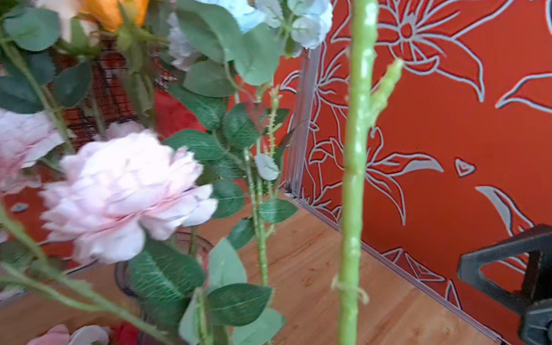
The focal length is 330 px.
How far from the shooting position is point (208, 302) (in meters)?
0.211

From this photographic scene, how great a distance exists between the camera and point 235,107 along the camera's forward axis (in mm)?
275

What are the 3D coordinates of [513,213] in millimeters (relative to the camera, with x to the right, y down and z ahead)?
(452, 73, 553)

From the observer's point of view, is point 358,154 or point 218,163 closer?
point 358,154

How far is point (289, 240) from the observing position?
2.545ft

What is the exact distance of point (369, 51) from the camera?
2.67 inches

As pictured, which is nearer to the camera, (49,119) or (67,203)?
(67,203)

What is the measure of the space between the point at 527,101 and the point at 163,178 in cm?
59.2

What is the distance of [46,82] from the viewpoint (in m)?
0.340

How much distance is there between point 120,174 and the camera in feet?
0.565

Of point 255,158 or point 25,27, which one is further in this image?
point 25,27

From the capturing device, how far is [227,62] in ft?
0.817

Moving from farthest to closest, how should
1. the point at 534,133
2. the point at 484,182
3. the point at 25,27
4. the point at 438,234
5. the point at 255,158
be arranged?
the point at 438,234 → the point at 484,182 → the point at 534,133 → the point at 25,27 → the point at 255,158

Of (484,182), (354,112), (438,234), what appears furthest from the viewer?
(438,234)

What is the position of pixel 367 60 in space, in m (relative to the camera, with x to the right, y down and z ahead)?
(0.019, -0.022, 0.068)

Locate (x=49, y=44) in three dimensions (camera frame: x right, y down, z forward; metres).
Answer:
(-0.189, -0.102, 0.339)

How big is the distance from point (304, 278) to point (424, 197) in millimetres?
311

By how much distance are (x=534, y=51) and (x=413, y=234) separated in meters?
0.423

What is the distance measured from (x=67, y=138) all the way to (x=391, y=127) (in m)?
0.585

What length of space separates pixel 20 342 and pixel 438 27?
32.51 inches

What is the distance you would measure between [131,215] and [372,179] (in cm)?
68.9

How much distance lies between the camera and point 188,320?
198 mm

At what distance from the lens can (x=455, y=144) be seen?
612 millimetres
